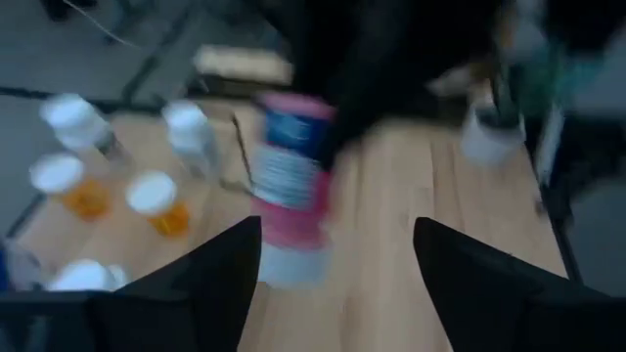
(1) To pass between the white cap located at (57, 171) and the white bottle located at (190, 128) without going around either, which side of the white cap located at (57, 171) should the fingers skim past, right or left?
Solution: Right.
(2) Between the claim that the white bottle located at (190, 128) is further left than the white cap located at (57, 171) and the claim that the white cap located at (57, 171) is further left than the white bottle located at (190, 128), which is mistaken, the first claim or the second claim?
Solution: The first claim.
